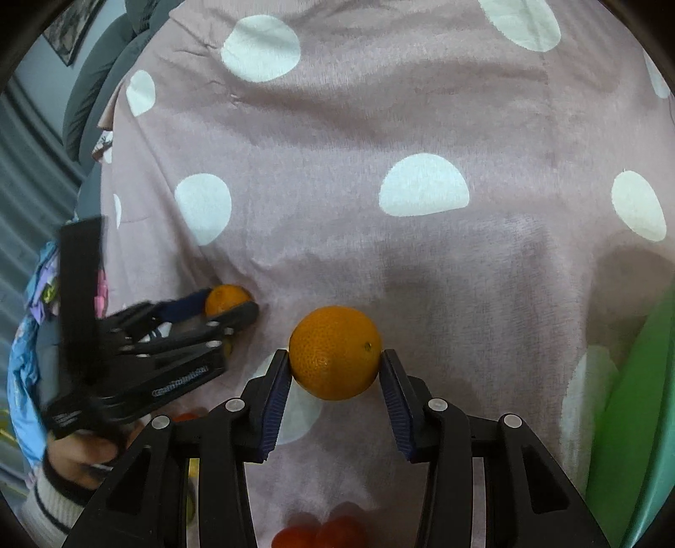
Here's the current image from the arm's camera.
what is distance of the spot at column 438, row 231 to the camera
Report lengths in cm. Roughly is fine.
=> 14 cm
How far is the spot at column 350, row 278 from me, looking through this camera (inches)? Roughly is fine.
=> 7 in
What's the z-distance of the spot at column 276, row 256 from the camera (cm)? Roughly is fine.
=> 20 cm
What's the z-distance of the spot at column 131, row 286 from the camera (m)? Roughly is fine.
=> 0.24 m
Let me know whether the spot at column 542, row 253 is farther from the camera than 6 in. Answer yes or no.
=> no
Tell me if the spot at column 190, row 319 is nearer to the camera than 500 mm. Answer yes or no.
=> yes
